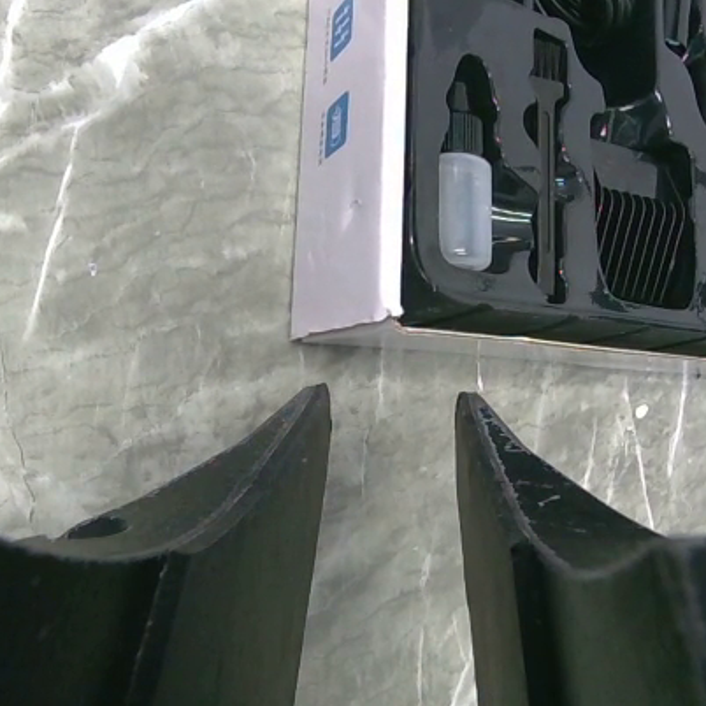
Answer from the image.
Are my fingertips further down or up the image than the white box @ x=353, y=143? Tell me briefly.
The fingertips are further down in the image.
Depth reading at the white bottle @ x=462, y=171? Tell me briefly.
Approximately 18.9cm.
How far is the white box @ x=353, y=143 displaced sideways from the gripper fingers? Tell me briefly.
That's 1.2cm left.
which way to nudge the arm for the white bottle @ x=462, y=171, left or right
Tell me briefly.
Looks like right.
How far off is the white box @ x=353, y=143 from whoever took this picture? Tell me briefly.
Maybe 18.1cm.
